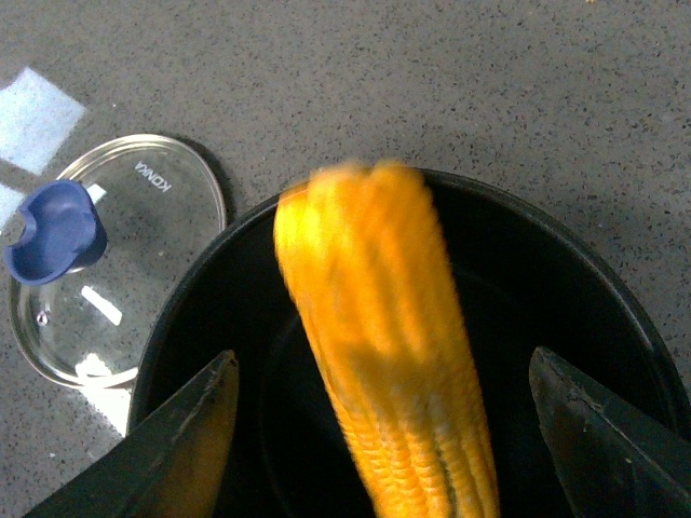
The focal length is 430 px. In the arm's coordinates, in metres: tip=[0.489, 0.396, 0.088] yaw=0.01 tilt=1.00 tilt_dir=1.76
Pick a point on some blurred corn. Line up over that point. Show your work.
Blurred corn: pixel (390, 366)
Spot straight below the gripper: (397, 382)
Error right in the picture ≈ -0.001 m
Error up in the picture ≈ 0.005 m
Picture right, in the arm's axes = (cos(yaw), sin(yaw)) = (cos(0.01), sin(0.01)) = (1.000, 0.010)
Picture up, in the arm's axes = (-sin(yaw), cos(yaw)) = (-0.010, 1.000)
Move = error right × picture right + error up × picture up = -0.001 × (1.000, 0.010) + 0.005 × (-0.010, 1.000) = (-0.001, 0.005) m
Target = tip + move = (0.489, 0.396) + (-0.001, 0.005) = (0.488, 0.401) m
Distance to move = √((-0.001)² + 0.005²) = 0.005 m
Lined up before the move (within 0.02 m)? 0.005 < 0.02, so yes
